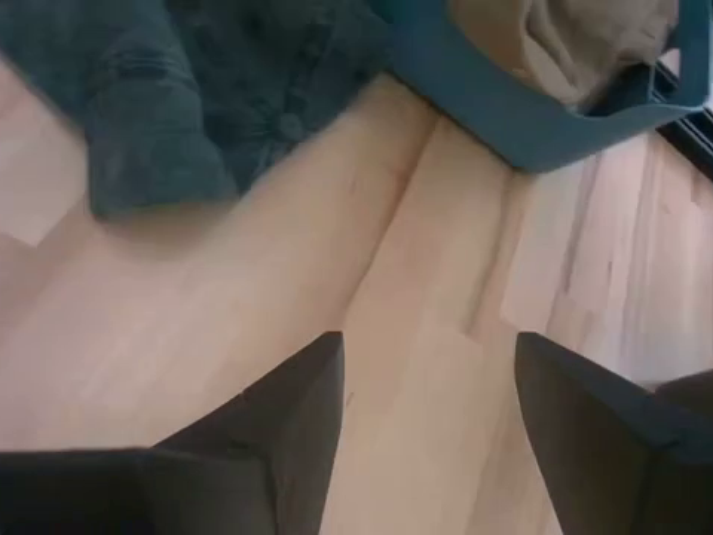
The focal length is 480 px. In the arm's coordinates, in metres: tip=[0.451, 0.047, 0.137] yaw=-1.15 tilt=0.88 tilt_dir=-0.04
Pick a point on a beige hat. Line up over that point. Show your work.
Beige hat: at (560, 42)
Going straight down, the gripper lands at: (268, 414)
Offset right in the image ≈ 0.138 m
Offset up in the image ≈ 0.223 m
Image right, in the arm's axes = (cos(yaw), sin(yaw)) = (cos(-1.15), sin(-1.15)) = (0.408, -0.913)
Image up, in the arm's axes = (-sin(yaw), cos(yaw)) = (0.913, 0.408)
Move = offset right × image right + offset up × image up = 0.138 × (0.408, -0.913) + 0.223 × (0.913, 0.408) = (0.260, -0.035) m
Goal = tip + move = (0.451, 0.047) + (0.260, -0.035) = (0.711, 0.012) m
Distance to move = √(0.260² + (-0.035)²) = 0.262 m
Already lined up (within 0.02 m)? 0.262 ≥ 0.02, so no
